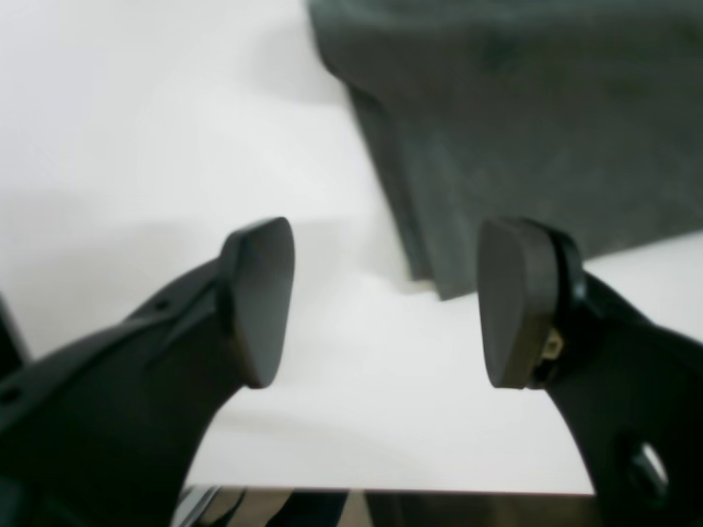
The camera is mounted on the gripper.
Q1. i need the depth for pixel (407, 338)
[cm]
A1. It's roughly 19 cm from the lens.

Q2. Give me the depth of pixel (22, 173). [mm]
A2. 258 mm or so.

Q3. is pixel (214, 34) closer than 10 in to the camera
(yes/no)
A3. Yes.

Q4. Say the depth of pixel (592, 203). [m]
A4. Looks like 0.14 m.

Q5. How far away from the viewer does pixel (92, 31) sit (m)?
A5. Estimated at 0.21 m.

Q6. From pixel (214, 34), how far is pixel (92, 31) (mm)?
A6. My estimate is 75 mm.

